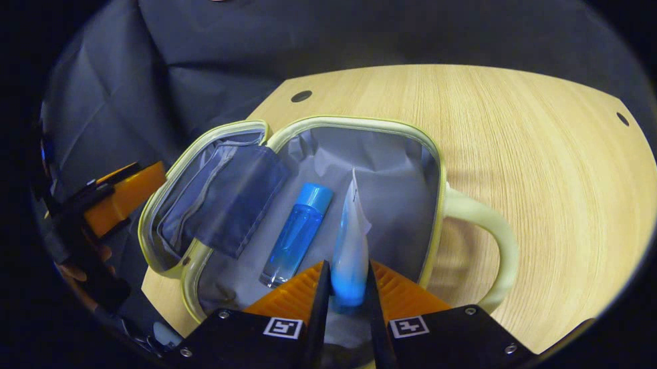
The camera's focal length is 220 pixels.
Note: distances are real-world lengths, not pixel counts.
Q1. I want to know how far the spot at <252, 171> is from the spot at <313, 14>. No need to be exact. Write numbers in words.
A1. Forty-one centimetres.

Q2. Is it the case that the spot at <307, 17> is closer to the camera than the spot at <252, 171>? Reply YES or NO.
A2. NO.

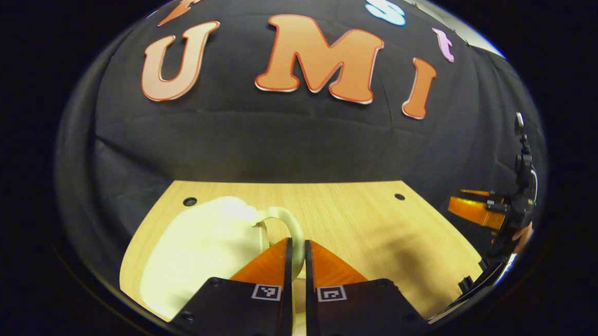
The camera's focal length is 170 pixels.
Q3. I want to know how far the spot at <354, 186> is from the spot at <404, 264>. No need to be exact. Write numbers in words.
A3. Forty-five centimetres.

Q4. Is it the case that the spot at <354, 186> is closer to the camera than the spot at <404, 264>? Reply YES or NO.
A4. NO.

